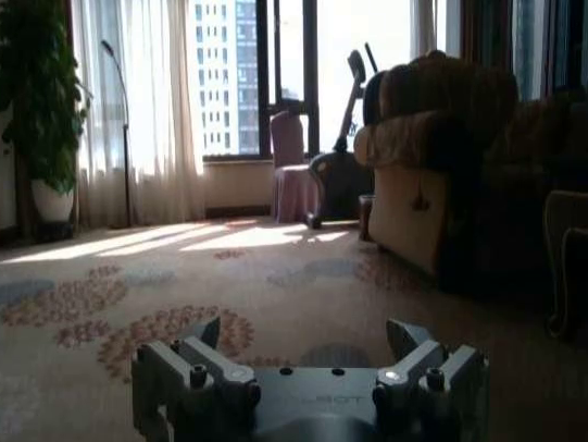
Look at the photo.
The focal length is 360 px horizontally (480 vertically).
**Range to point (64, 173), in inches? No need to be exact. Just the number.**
120

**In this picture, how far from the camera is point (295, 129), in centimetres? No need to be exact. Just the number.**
413

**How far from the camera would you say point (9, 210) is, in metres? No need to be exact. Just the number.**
3.18

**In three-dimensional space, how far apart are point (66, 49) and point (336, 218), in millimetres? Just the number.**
2713

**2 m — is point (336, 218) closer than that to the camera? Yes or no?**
no

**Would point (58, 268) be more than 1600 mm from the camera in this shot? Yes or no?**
yes

